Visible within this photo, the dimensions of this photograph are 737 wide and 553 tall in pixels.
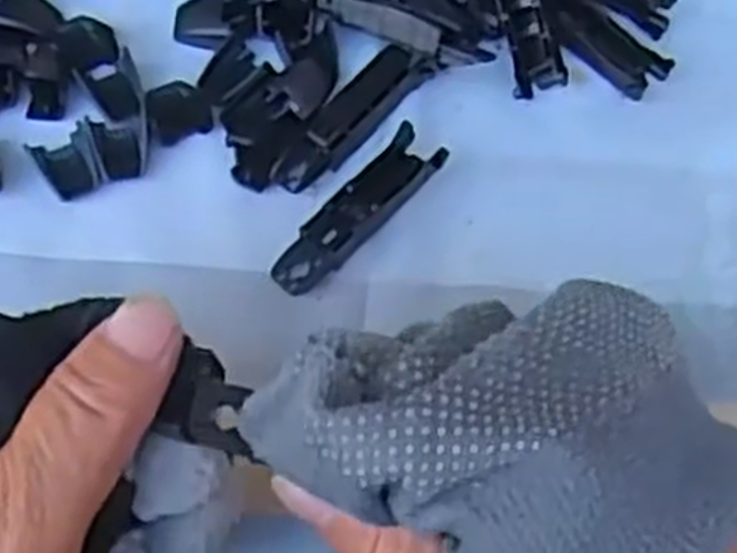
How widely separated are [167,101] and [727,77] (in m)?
0.188

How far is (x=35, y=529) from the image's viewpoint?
227mm

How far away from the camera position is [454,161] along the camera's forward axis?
37.7 centimetres

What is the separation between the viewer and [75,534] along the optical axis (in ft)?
0.769

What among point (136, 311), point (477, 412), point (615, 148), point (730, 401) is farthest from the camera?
point (615, 148)

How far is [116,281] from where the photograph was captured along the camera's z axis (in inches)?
13.85

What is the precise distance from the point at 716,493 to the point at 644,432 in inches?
0.78

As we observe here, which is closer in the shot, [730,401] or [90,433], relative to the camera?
[90,433]

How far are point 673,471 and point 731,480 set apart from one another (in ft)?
0.054

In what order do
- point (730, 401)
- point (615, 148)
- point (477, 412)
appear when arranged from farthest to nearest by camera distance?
point (615, 148), point (730, 401), point (477, 412)

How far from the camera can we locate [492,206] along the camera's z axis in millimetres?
368

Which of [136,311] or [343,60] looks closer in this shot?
[136,311]

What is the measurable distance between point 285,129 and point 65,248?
77 mm

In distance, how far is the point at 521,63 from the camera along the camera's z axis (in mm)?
386

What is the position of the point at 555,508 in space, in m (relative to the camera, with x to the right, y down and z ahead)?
(0.036, 0.045, 0.225)

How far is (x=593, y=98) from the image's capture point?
38.7 centimetres

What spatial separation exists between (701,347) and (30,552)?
207 millimetres

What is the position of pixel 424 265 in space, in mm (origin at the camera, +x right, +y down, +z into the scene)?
(17, -4, 356)

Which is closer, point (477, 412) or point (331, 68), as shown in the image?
point (477, 412)

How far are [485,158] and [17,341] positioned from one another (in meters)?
0.177

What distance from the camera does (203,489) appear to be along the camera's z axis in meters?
0.260

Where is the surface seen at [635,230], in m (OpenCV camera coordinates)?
(0.084, -0.014, 0.362)

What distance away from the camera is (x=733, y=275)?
1.165 ft
